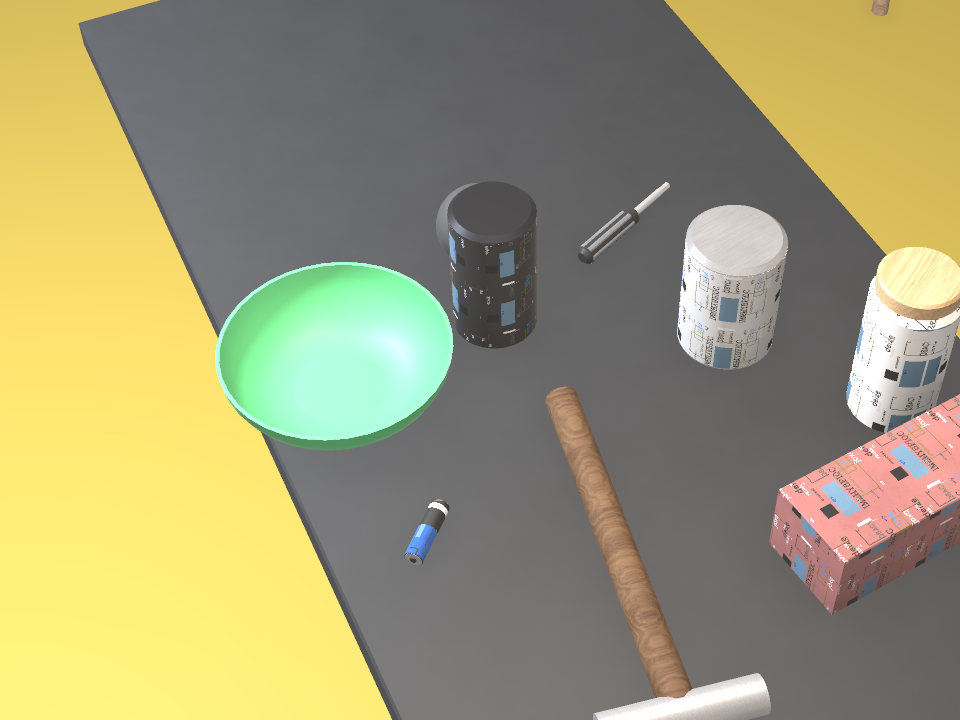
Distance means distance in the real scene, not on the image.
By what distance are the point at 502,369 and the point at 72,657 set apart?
99.7 centimetres

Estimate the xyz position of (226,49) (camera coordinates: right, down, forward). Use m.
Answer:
(-0.238, -0.291, 1.516)

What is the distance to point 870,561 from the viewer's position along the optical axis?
3.496ft

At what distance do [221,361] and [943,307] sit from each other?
51.7cm

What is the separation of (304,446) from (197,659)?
93.3 centimetres

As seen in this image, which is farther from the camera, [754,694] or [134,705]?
[134,705]

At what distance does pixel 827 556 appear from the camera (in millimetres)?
1062

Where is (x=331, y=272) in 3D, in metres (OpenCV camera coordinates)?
(-0.116, -0.068, 1.258)

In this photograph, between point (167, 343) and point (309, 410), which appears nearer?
point (309, 410)

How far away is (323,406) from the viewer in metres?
1.22

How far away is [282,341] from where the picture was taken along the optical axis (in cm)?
125.4

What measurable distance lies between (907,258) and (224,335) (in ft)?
1.64

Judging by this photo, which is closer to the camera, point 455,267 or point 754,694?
point 754,694

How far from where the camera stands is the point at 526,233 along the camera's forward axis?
117.7 centimetres

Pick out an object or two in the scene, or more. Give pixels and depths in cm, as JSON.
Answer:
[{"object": "hammer", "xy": [641, 593], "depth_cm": 107.8}, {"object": "screwdriver", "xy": [615, 229], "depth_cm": 132.1}]

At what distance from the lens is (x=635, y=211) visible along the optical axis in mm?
1335

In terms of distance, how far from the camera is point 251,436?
2.24 m

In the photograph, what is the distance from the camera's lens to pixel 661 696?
103.3cm
